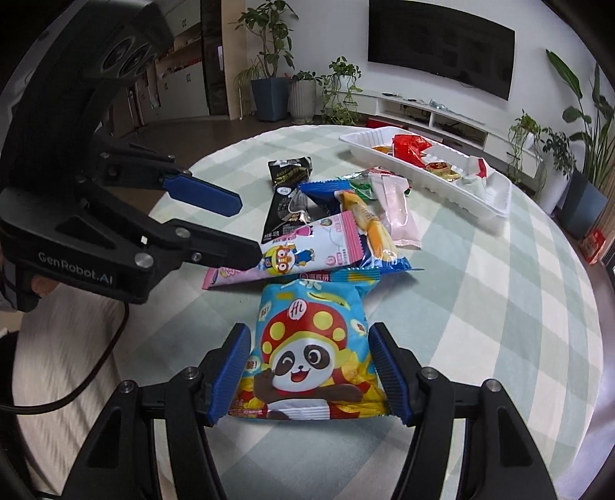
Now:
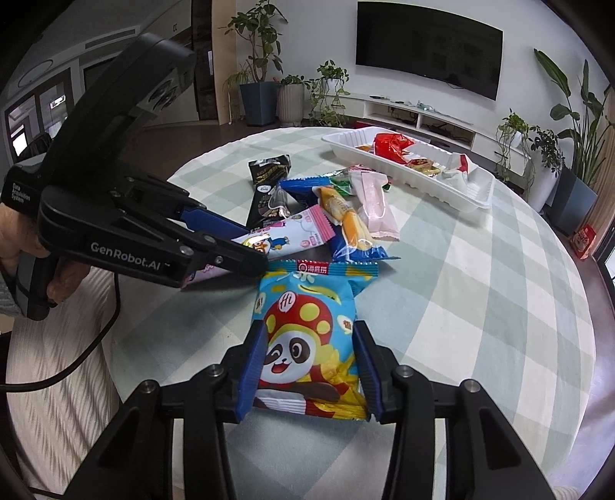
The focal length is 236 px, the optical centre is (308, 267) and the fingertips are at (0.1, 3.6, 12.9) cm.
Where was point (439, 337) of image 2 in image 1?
[459, 350]
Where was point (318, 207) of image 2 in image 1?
[343, 214]
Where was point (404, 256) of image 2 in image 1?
[427, 267]
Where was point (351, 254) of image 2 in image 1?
[376, 265]
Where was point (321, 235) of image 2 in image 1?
[349, 250]
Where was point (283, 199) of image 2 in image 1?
[304, 203]
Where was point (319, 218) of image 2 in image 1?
[349, 228]
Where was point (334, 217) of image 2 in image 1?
[359, 225]
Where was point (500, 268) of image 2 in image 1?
[517, 279]
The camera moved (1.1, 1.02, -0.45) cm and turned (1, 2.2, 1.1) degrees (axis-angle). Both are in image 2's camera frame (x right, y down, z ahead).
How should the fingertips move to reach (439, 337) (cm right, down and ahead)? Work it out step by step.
Match in image 1: (459, 350)
Lens distortion: too large to triangulate
Depth by eye ≈ 14.5 cm
Right of the camera ≈ 9.4 cm
Down from the camera ≈ 5.1 cm
From the fingertips = (right, down, depth) - fingertips = (9.4, 5.1, 14.5) - (0.1, 3.6, 12.9) = (9.3, 1.5, 1.6) cm
Would closing now pinch that exact spot? no
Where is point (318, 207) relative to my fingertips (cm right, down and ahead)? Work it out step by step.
Match in image 1: (343, 214)
Lens distortion: small
Corrected for the turn = (343, 214) rotated by (-1, -2.2, -1.1) degrees = (333, 218)
Shift in x = 333 - 318 = 15 px
Pixels from centre = 333 - 308 = 25 px
Depth = (focal length × move right - pixels from centre × move ahead) / shift = (236 × 1.1 - 25 × (-0.45)) / 15 = (259.6 - (-11.25)) / 15 = 270.85 / 15 = 18.1 cm
Right of the camera = (x - centre x) × depth / focal length = (318 - 308) × 18.1 / 236 = 0.8 cm
Down from the camera = (y - centre y) × depth / focal length = (207 - 267) × 18.1 / 236 = -4.6 cm
From the fingertips = (right, down, depth) - fingertips = (0.8, -4.6, 18.1) - (0.1, 3.6, 12.9) = (0.7, -8.2, 5.2) cm
Would closing now pinch that exact spot? no
